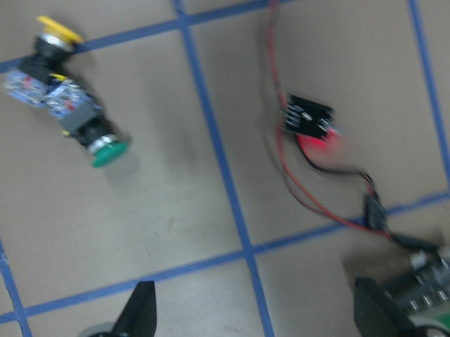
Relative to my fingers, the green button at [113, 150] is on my left.
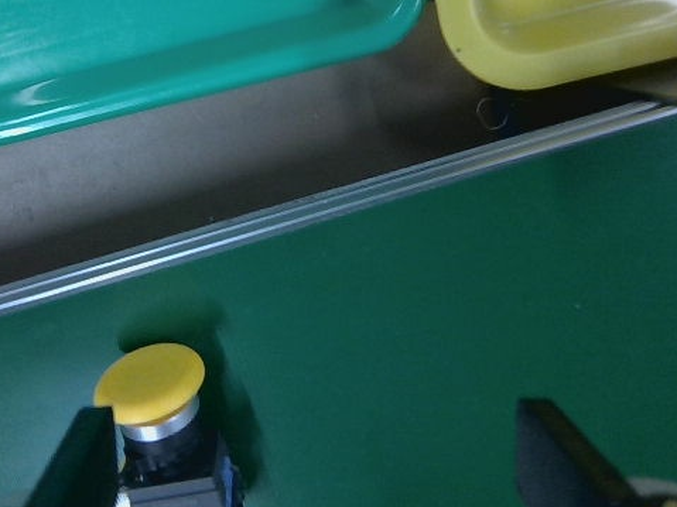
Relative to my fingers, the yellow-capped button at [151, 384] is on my left.
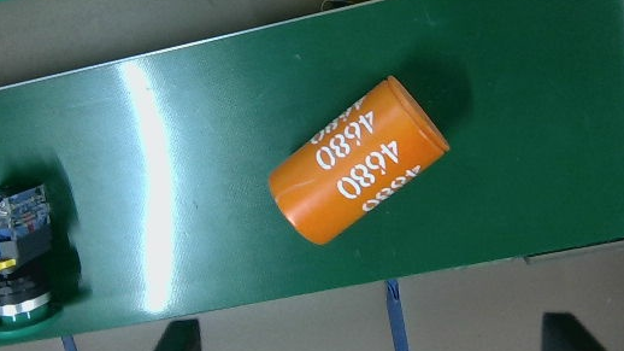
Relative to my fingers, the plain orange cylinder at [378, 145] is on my right.
